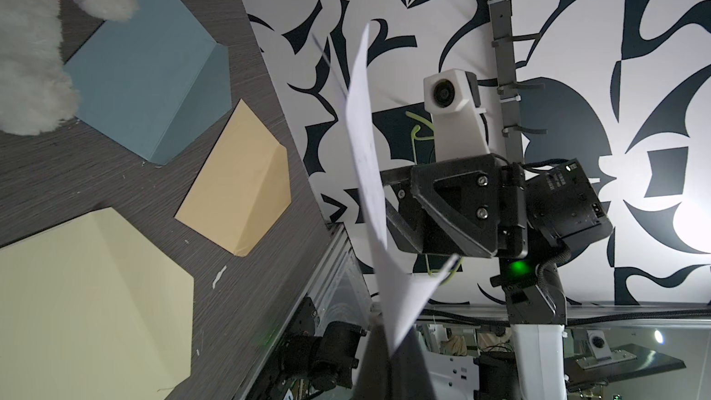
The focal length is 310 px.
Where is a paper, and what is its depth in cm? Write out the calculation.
Pixel: (237, 200)
Endpoints: (214, 242), (273, 136)
Size in pixels = sqrt((273 - 214)**2 + (242 - 136)**2) = 121 px
True size ~ 21.4 cm
Depth = focal length * true size / size in pixels = 310 * 21.4 / 121 = 54.8 cm
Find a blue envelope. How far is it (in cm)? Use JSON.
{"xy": [148, 70], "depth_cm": 38.6}
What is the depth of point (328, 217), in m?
0.811
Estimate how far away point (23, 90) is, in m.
0.224
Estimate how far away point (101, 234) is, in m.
0.322
